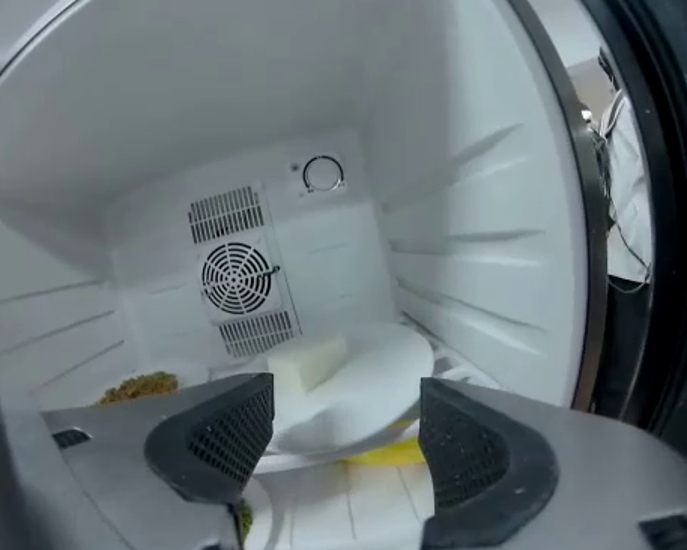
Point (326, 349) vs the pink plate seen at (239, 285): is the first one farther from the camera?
Can't see any pink plate

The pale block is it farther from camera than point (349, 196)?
No

